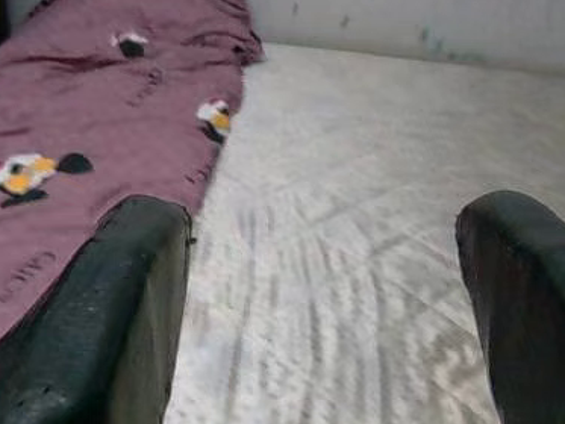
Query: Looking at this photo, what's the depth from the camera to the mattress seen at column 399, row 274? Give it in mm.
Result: About 738 millimeters
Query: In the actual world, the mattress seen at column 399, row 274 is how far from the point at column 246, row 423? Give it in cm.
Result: About 27.6 centimeters
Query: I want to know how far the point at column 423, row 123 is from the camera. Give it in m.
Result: About 1.102 meters
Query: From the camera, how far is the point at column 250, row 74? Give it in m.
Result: About 1.210 meters
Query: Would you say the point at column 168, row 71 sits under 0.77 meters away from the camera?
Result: No
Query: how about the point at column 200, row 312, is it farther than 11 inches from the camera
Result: Yes
